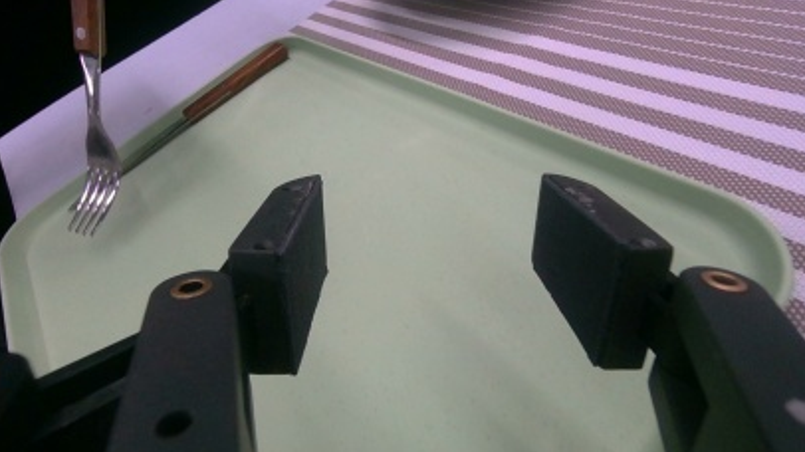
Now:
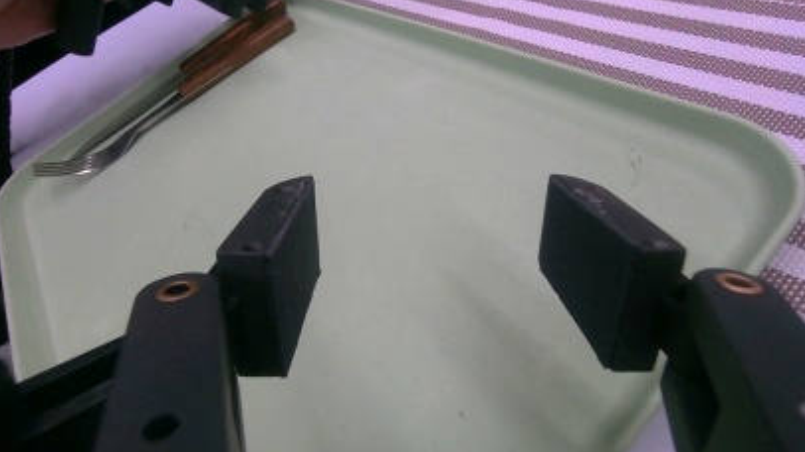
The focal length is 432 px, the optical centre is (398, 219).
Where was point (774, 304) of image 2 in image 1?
on the gripper
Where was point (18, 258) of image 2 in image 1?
[22, 309]
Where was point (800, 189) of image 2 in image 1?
[786, 264]
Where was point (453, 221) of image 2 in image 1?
[453, 286]
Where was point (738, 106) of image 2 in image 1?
[727, 175]
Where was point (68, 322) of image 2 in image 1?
hidden
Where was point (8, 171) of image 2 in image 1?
[13, 213]
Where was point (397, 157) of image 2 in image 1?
[398, 216]
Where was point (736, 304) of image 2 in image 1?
on the gripper
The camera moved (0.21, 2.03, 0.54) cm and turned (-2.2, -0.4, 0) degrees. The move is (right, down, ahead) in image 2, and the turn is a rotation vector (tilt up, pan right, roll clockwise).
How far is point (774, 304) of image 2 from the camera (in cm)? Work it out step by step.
Same point in image 1: it moves with the camera, so can't triangulate
Estimated depth ≈ 6.5 cm
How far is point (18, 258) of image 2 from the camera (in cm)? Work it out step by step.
Same point in image 1: (22, 309)
Lens distortion: small
With the camera's turn undone = (22, 309) rotated by (2.2, 0.4, 0) degrees = (30, 291)
Disparity in y = 291 - 258 = 33 px
Pixels from centre = 291 - 219 = 72 px
Depth = (focal length × move down - pixels from centre × move ahead) / disparity = (432 × 2.03 - 72 × 0.54) / 33 = (876.96 - 38.88) / 33 = 838.08 / 33 = 25.4 cm
